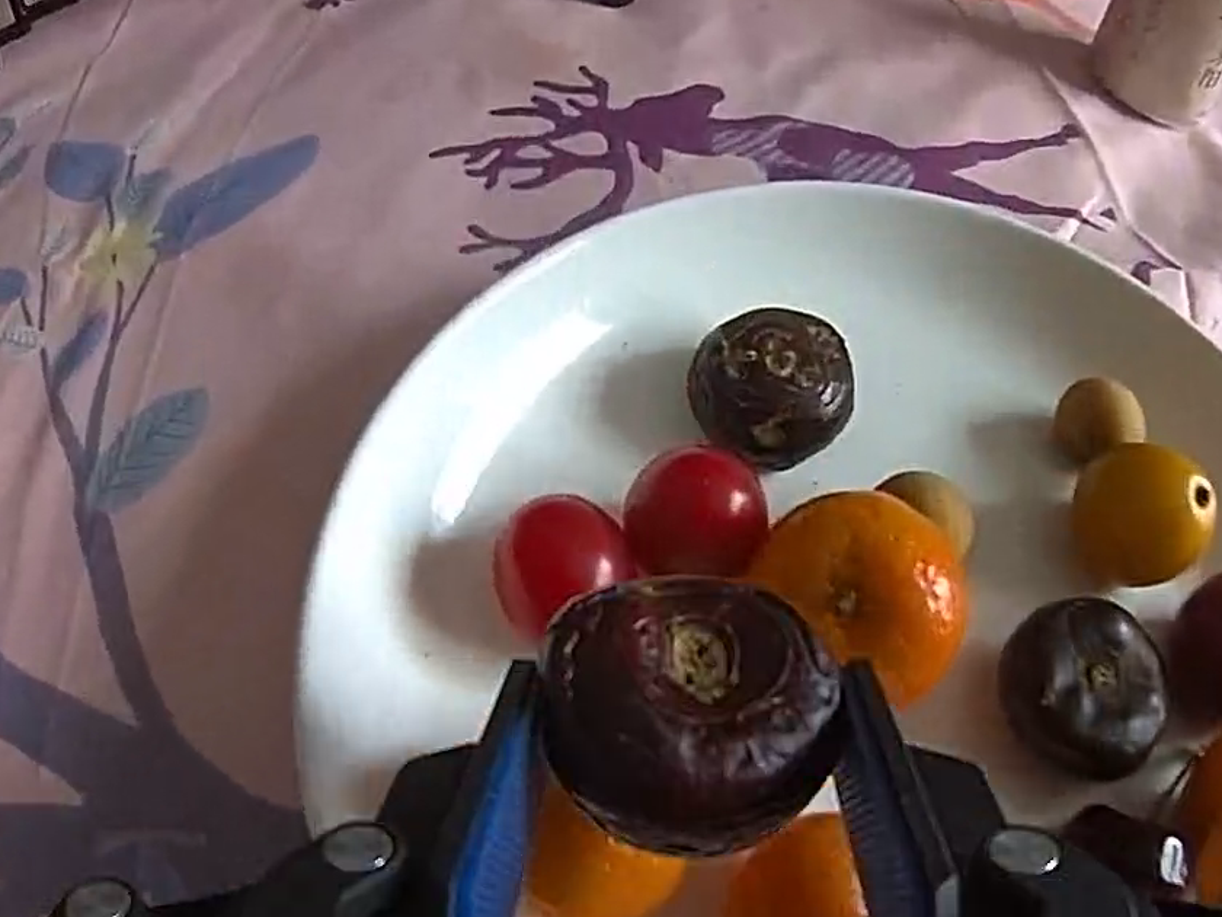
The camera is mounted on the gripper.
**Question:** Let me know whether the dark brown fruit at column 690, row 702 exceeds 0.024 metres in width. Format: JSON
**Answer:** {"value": true}

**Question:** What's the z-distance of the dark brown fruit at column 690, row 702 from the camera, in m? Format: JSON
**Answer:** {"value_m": 0.108}

